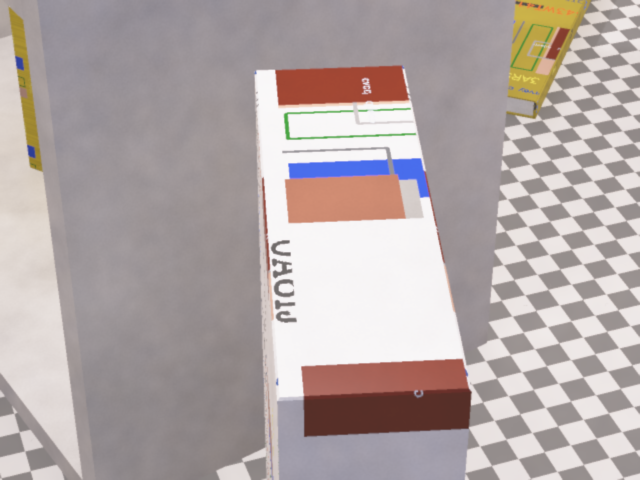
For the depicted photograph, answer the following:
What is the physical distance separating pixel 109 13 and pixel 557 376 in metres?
0.373

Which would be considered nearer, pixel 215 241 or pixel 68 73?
pixel 68 73

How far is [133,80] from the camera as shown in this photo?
68.0 centimetres

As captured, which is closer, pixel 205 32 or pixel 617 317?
pixel 205 32

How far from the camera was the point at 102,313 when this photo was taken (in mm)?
740

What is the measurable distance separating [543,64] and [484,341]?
0.958 ft

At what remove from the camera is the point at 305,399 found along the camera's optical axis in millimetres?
487

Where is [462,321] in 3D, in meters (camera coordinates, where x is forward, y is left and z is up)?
(0.903, -0.080, -0.046)

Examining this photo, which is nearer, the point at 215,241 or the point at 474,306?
the point at 215,241

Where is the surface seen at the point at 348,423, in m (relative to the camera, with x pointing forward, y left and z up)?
(0.494, -0.009, -0.056)

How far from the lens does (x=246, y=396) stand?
0.829m

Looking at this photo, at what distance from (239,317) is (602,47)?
501 mm

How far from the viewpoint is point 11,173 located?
3.388 ft

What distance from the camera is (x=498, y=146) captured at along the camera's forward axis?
841 mm

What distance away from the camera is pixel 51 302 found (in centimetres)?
93.0

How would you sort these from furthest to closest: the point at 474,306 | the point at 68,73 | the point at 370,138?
the point at 474,306 > the point at 68,73 > the point at 370,138

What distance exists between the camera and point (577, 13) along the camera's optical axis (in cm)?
120.0

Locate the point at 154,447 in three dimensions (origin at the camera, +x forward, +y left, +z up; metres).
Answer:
(0.809, 0.083, -0.105)

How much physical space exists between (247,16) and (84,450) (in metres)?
0.239

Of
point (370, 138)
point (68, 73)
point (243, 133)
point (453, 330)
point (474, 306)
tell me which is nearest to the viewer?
point (453, 330)

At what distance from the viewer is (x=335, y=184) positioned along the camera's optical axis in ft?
1.885

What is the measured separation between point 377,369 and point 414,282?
0.045 m

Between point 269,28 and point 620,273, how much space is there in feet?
1.172
